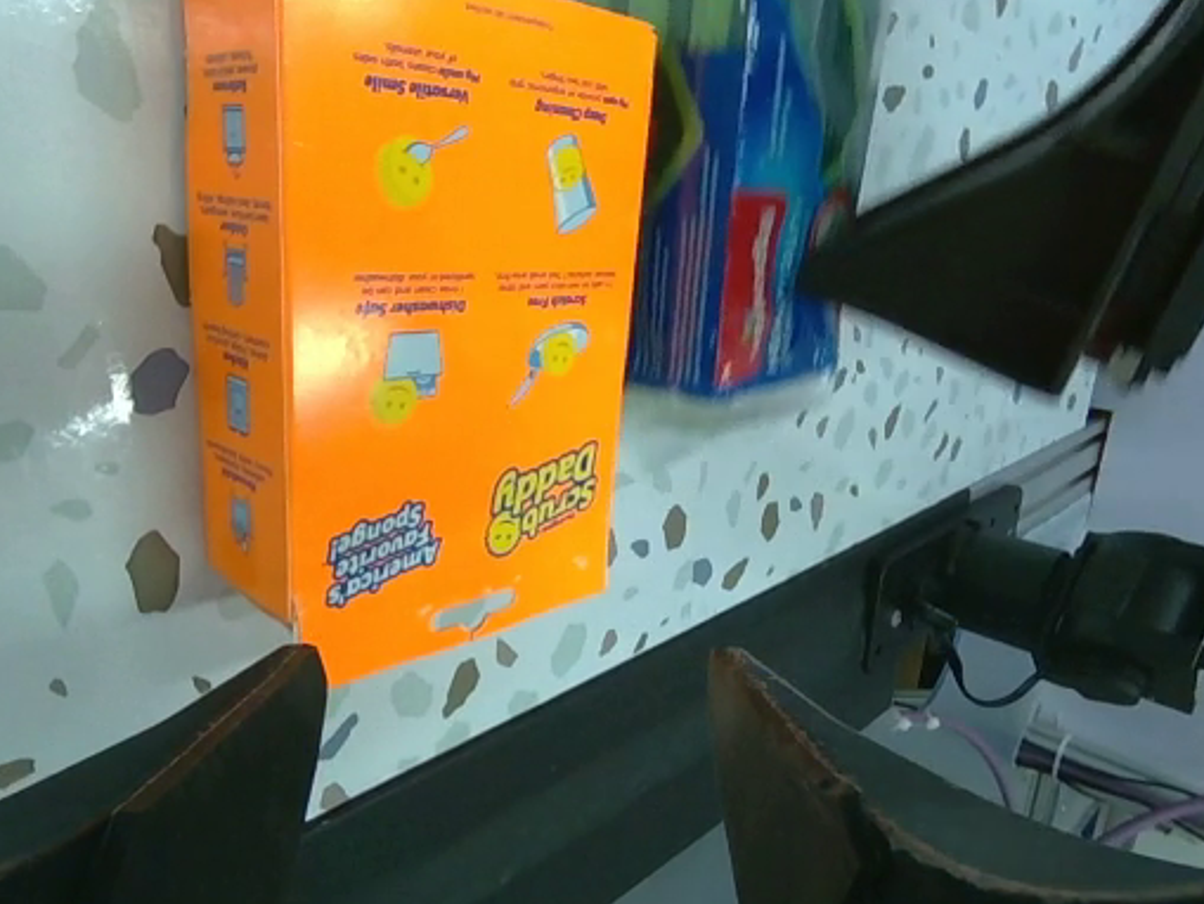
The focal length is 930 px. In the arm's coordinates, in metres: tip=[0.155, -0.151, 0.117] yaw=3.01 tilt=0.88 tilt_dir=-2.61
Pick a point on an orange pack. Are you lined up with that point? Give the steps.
Orange pack: at (419, 133)
Where the gripper would land if lowered straight down: (299, 542)
Offset right in the picture ≈ 0.032 m
Offset up in the picture ≈ 0.081 m
Picture right, in the arm's axes = (cos(yaw), sin(yaw)) = (cos(3.01), sin(3.01)) = (-0.991, 0.131)
Picture up, in the arm's axes = (-sin(yaw), cos(yaw)) = (-0.131, -0.991)
Move = offset right × picture right + offset up × picture up = 0.032 × (-0.991, 0.131) + 0.081 × (-0.131, -0.991) = (-0.042, -0.076) m
New position = tip + move = (0.155, -0.151) + (-0.042, -0.076) = (0.113, -0.227) m
Length of the move = √((-0.042)² + (-0.076)²) = 0.087 m
Lined up (within 0.02 m)? 0.087 ≥ 0.02, so no
